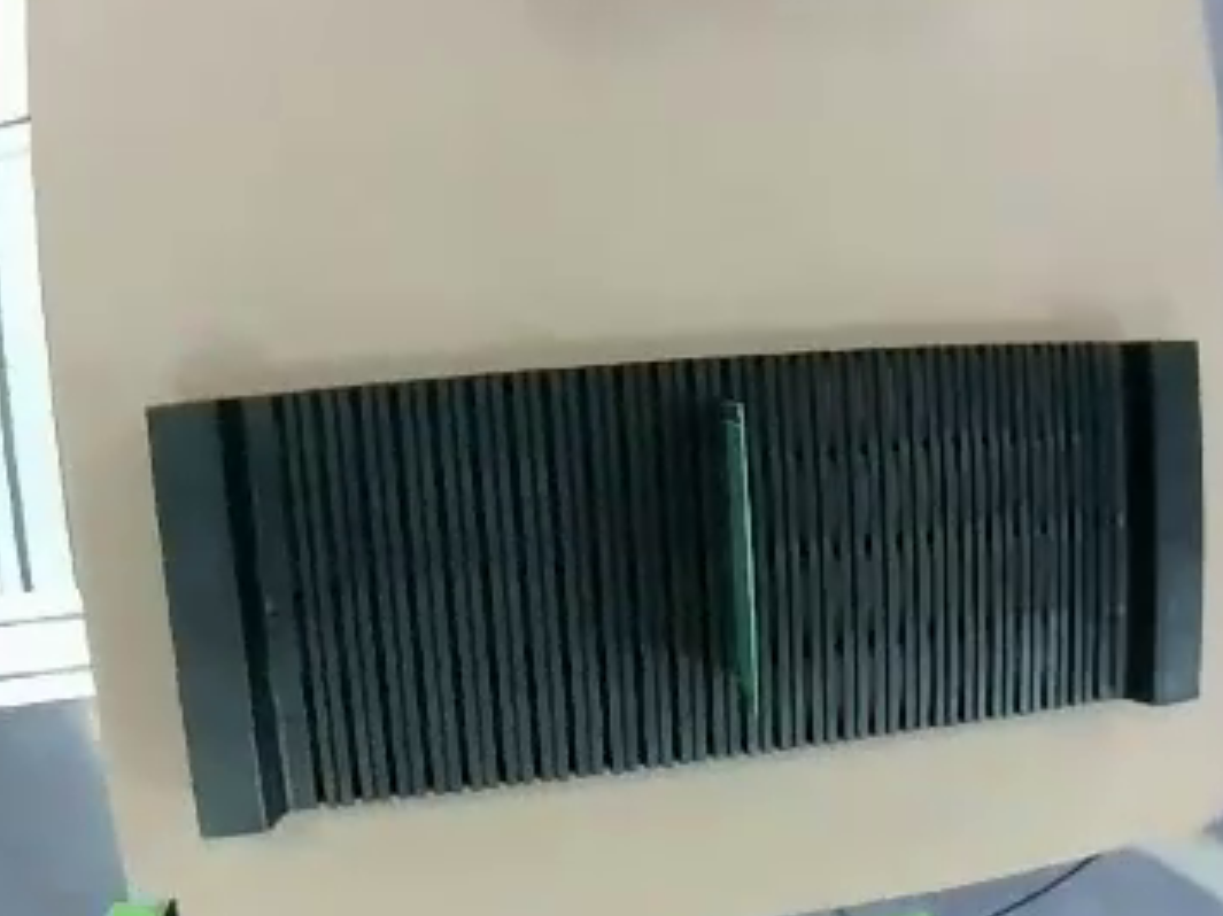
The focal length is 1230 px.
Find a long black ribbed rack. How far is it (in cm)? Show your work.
Position in the image: (594, 569)
Edge pixels: (670, 362), (710, 756)
Size in the image = √((710 − 670)² + (756 − 362)²) = 396 px
True size ≈ 17.6 cm
Distance = focal length × true size ÷ size in the image = 1230 × 17.6 ÷ 396 = 54.7 cm
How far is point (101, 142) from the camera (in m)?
0.484
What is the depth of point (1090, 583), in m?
0.556
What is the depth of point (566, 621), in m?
0.523
